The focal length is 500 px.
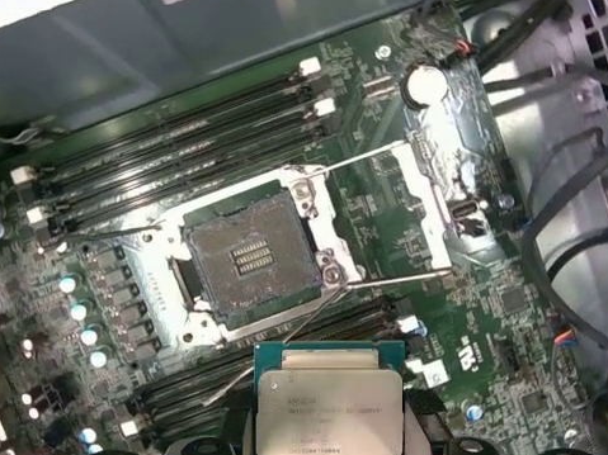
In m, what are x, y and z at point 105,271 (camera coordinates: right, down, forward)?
(-0.103, 0.023, 0.260)

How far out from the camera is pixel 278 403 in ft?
0.471

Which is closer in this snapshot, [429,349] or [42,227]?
[42,227]

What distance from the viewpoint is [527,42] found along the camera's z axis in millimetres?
278

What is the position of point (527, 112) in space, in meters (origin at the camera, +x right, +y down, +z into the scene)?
(0.124, -0.064, 0.277)

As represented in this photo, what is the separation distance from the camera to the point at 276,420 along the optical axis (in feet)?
0.471

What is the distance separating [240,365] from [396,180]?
128 mm

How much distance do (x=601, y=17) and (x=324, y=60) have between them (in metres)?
0.141

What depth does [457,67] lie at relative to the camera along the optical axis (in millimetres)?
260

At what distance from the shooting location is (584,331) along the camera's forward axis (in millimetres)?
263

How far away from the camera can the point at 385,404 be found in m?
0.145

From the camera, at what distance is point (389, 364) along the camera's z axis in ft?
0.495

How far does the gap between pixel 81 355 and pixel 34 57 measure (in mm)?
167

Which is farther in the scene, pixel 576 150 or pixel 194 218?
pixel 576 150

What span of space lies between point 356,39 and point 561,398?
219 mm

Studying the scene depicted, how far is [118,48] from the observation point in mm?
173

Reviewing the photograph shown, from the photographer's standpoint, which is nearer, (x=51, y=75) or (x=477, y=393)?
(x=51, y=75)

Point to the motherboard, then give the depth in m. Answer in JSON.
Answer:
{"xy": [503, 313], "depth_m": 0.273}
